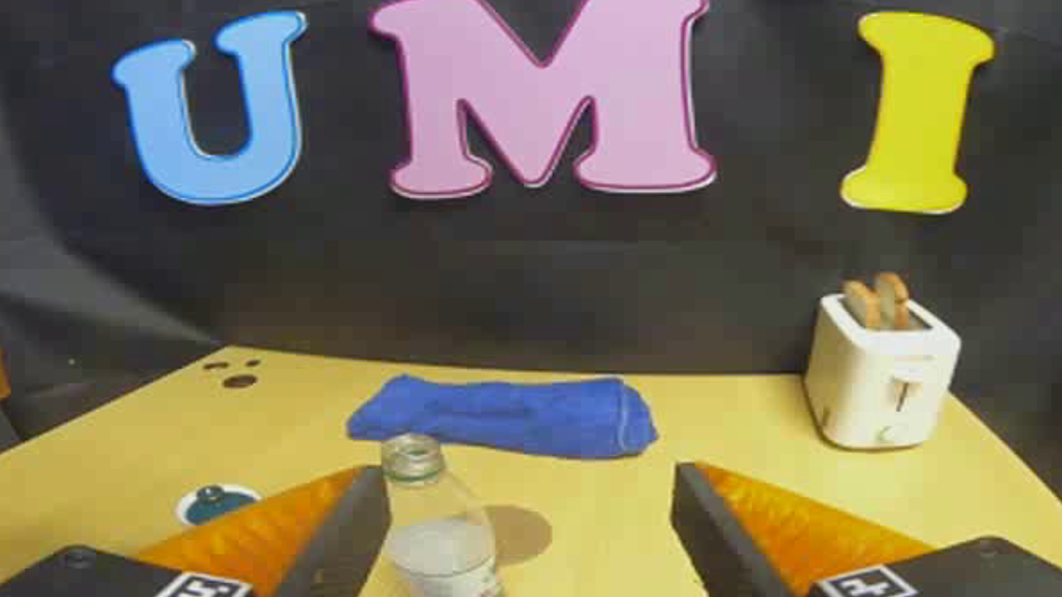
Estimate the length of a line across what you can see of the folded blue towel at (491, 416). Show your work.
Actual size ≈ 34.8 cm
Opposite edges: (353, 414), (653, 419)
Size in the image = sqrt((653 - 353)^2 + (419 - 414)^2) = 300 px
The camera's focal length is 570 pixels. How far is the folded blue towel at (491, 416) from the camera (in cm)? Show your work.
Distance = focal length * actual size / size in the image = 570 * 34.8 / 300 = 66.1 cm
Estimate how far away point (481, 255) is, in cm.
69.2
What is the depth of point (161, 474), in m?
0.48
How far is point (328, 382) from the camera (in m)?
0.74
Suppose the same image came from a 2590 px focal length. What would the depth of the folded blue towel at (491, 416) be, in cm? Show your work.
Distance = focal length * actual size / size in the image = 2590 * 34.8 / 300 = 300.4 cm
